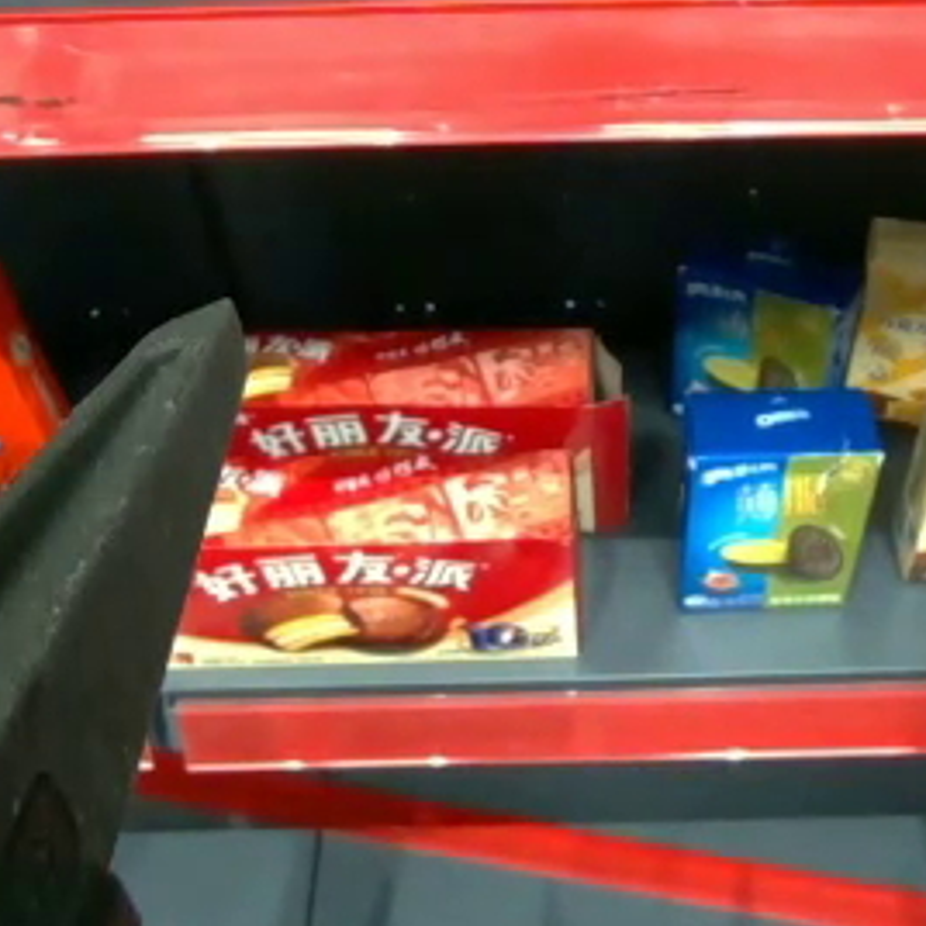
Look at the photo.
### To pick up the blue box seen at <786, 443>, how wide is it across? Roughly is fine. Reply in plain English.
I'd say 10cm.

### Estimate the camera's range to the blue box seen at <786, 443>. Roughly is fine. Reply in plain English.
It's 57cm away.

